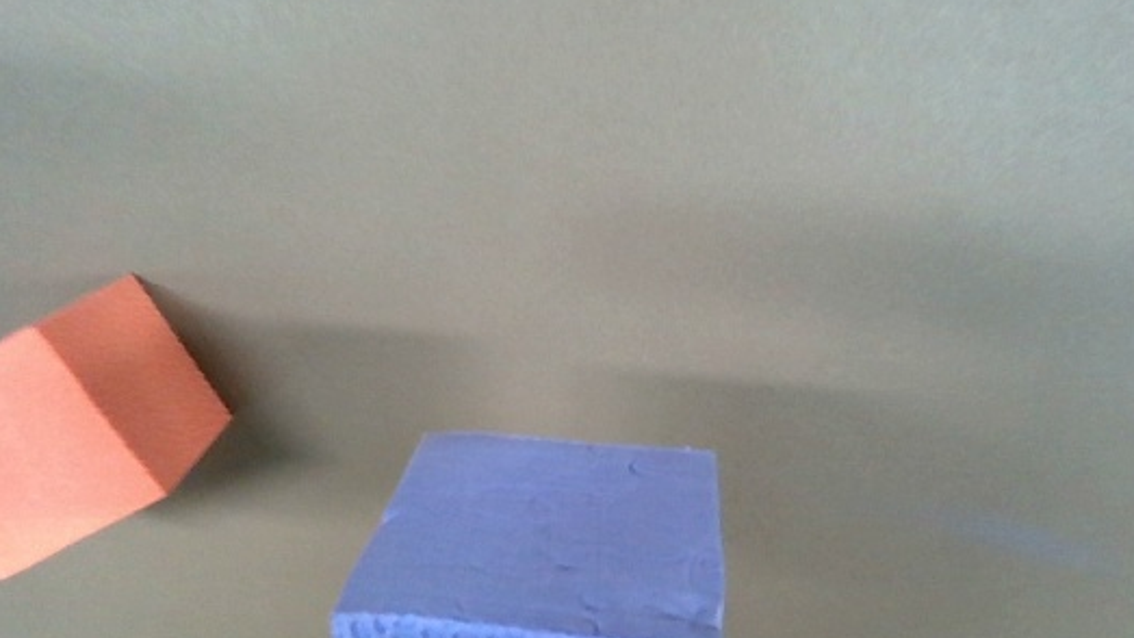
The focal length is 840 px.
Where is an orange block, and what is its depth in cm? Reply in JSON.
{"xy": [68, 426], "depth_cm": 23.5}
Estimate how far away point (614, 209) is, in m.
0.277
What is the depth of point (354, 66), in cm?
25.8
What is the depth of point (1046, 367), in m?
0.303
